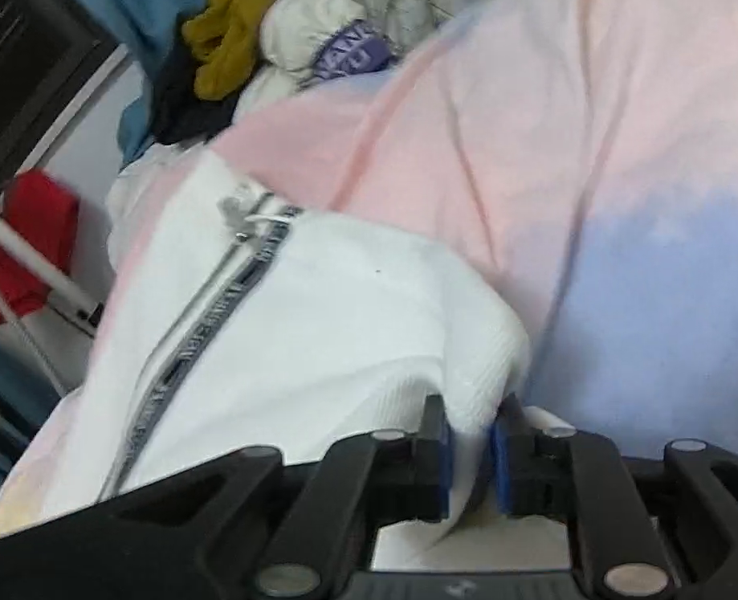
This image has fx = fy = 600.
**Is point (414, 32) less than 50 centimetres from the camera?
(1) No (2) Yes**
(1)

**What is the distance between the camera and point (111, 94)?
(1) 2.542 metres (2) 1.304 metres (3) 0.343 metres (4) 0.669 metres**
(2)

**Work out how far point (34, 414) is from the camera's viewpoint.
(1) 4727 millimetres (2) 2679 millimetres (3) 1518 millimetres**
(3)

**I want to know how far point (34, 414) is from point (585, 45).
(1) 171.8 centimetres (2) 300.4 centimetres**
(1)

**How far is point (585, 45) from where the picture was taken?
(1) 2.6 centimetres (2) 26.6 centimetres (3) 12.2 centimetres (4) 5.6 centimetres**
(2)

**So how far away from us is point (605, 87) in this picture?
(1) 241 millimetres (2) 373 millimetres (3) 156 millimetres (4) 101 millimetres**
(1)

